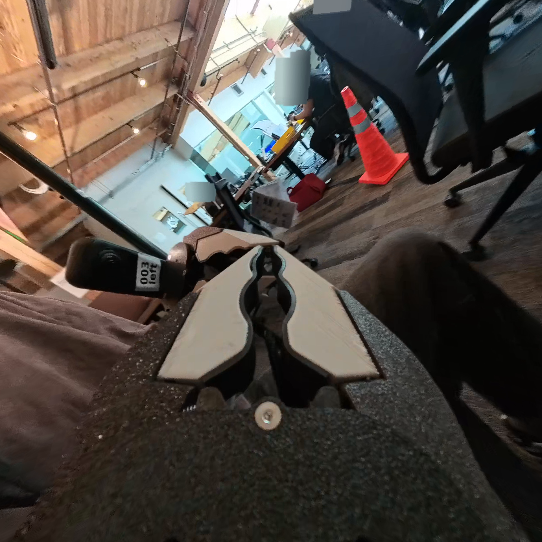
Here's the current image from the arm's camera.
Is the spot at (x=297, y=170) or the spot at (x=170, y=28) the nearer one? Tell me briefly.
The spot at (x=297, y=170).
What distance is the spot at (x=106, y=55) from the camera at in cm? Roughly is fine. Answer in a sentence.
It's about 325 cm away.
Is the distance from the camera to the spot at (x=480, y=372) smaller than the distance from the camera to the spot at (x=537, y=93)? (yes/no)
yes
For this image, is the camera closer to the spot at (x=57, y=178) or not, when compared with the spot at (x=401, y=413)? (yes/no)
no
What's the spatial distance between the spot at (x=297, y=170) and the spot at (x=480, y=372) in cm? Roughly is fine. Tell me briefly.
Straight line: 307 cm.
